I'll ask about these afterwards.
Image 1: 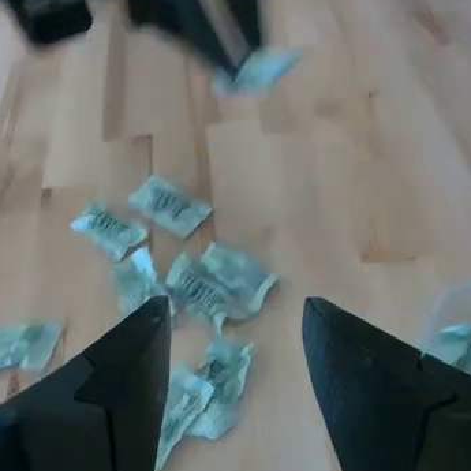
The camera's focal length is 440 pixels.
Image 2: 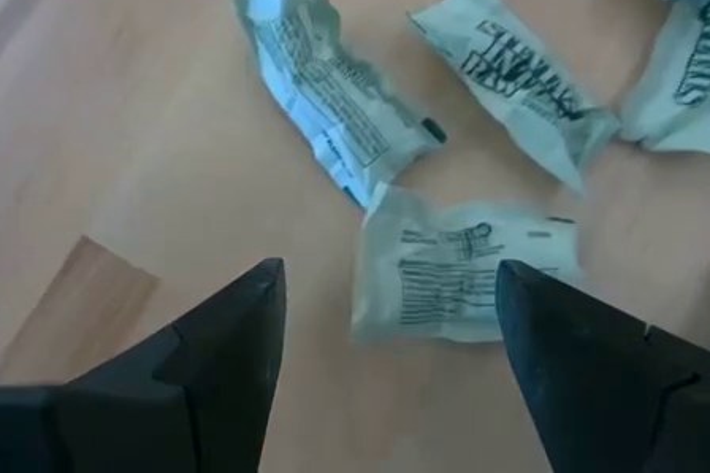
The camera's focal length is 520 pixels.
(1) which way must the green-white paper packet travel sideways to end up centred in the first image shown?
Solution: Right
